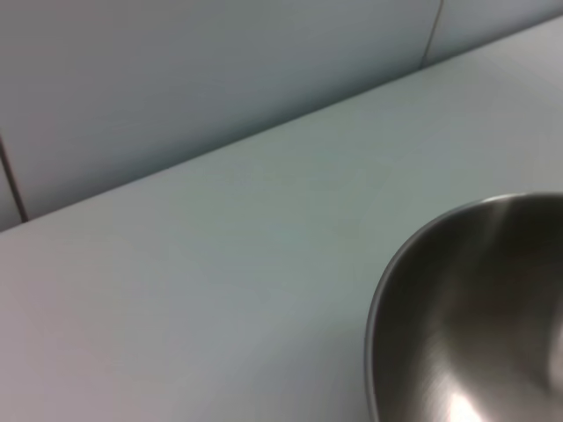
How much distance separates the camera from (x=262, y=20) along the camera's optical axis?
364 millimetres

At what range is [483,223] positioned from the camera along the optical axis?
9.83 inches

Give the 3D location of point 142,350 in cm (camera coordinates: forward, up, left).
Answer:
(27.8, -7.1, 6.9)

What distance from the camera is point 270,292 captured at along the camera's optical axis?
1.015ft

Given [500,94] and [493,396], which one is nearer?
[493,396]

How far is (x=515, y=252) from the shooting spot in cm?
25.5

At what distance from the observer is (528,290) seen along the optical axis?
0.259 metres

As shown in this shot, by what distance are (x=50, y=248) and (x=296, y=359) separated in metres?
0.159

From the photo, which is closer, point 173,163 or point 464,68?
point 173,163

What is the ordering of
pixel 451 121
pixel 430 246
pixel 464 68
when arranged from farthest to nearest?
pixel 464 68, pixel 451 121, pixel 430 246

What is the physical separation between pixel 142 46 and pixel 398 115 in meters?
0.218

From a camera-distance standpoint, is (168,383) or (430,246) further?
(168,383)

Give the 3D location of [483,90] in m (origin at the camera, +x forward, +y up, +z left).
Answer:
(0.484, 0.111, -0.186)

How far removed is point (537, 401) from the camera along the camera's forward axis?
261 mm

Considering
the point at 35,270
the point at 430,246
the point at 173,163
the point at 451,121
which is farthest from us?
the point at 451,121

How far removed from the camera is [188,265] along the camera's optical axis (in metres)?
0.318

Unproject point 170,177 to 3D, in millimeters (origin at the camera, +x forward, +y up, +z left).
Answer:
(371, 25, 73)

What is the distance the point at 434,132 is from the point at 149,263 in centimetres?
25.0

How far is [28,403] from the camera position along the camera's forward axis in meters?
0.254

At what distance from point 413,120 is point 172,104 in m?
0.198

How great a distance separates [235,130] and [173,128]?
2.22 inches

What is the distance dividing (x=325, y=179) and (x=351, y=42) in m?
0.131

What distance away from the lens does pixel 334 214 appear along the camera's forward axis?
357 mm
